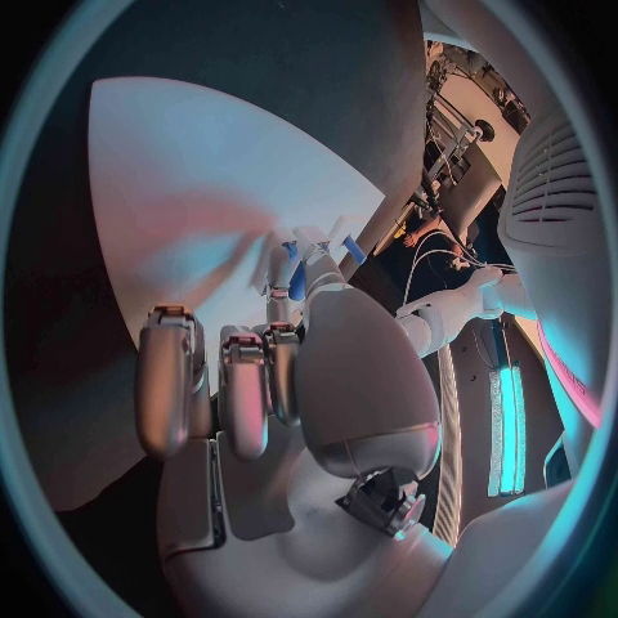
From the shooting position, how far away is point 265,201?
0.331ft

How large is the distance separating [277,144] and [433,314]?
1.340ft

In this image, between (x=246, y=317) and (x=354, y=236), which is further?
(x=354, y=236)

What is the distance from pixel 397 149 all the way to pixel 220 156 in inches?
9.67

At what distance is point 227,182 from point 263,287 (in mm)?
96

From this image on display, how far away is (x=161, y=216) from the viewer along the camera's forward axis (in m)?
0.056

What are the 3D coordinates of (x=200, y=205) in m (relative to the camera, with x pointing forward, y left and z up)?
(0.069, 0.050, 0.040)

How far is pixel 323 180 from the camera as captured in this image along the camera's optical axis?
0.420 ft

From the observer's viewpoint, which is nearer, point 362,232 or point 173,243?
point 173,243

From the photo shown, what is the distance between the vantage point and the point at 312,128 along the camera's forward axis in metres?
0.083

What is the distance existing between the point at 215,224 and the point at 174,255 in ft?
0.086

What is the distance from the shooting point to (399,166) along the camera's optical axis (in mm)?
241

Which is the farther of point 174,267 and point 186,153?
point 174,267

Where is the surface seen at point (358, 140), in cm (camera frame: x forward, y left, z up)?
(12.1, -4.7, 11.9)

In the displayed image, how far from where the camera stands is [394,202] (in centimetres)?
40.4

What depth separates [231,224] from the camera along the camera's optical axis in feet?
0.304

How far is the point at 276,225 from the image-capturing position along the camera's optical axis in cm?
12.7
